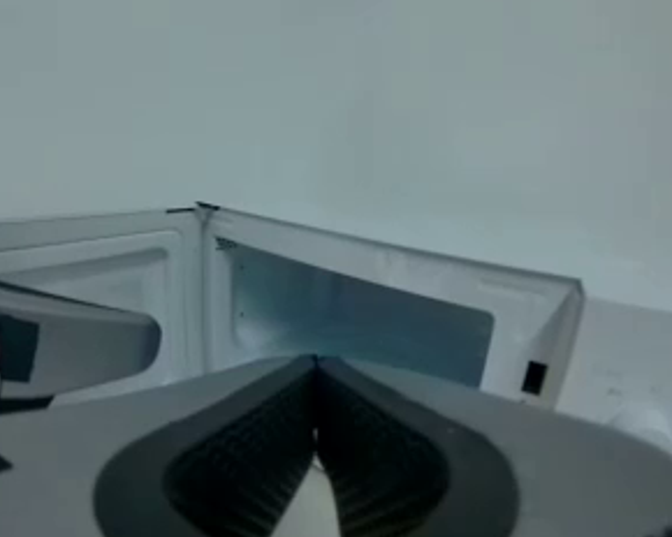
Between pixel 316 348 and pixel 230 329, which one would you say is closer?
pixel 230 329

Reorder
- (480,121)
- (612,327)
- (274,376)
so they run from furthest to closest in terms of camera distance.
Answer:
1. (480,121)
2. (612,327)
3. (274,376)

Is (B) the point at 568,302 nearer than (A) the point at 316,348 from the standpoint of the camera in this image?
Yes

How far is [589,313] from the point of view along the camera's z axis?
0.15 meters

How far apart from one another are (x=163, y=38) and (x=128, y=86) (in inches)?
4.34

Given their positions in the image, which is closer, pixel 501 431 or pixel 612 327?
pixel 501 431

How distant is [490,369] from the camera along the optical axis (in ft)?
0.73

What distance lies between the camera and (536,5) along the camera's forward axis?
409 millimetres

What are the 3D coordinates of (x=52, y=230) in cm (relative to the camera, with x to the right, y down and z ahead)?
(-22.0, -2.0, 22.6)

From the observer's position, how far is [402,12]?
543 mm

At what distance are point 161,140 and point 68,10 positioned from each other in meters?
0.26

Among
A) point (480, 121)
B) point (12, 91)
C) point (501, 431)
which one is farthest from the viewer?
point (480, 121)

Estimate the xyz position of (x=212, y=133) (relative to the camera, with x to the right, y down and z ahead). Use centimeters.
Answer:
(-23.7, -25.0, 60.1)

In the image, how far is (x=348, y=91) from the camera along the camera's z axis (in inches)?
25.49

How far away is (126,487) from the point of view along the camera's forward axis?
0.05 m

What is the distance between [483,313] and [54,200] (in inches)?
21.77

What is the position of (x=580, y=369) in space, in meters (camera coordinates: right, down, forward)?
(0.122, 0.056, 0.160)

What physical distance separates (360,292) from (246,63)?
1.657 ft

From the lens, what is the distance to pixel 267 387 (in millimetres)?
95

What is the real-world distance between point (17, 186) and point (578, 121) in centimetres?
81.2

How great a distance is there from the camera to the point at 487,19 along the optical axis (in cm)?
45.9

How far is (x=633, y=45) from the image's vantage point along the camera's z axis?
345 millimetres
